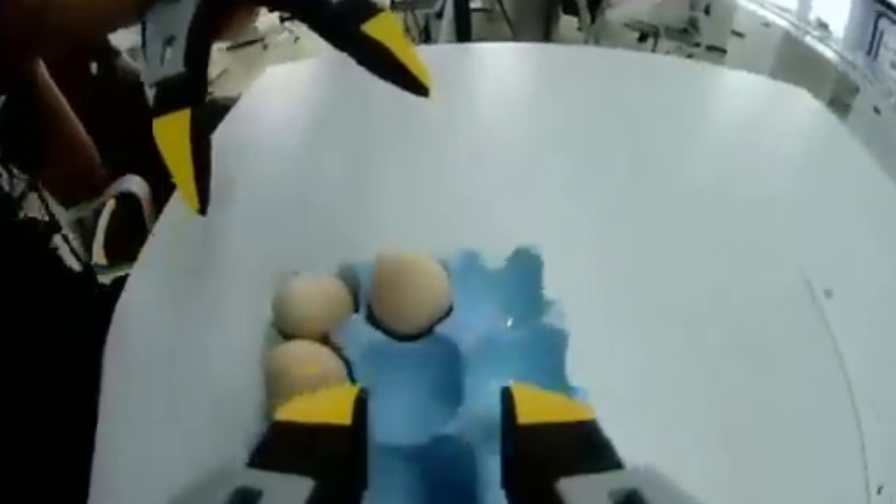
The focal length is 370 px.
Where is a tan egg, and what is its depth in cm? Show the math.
Pixel: (408, 293)
Opposite edges: (410, 255), (410, 336)
Apparent size = 336 − 255 = 81 px
Real size ≈ 3.7 cm
Distance from the camera = focal length × real size ÷ apparent size = 370 × 3.7 ÷ 81 = 16.9 cm
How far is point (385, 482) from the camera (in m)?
0.12
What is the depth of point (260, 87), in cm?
46.4
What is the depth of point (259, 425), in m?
0.15
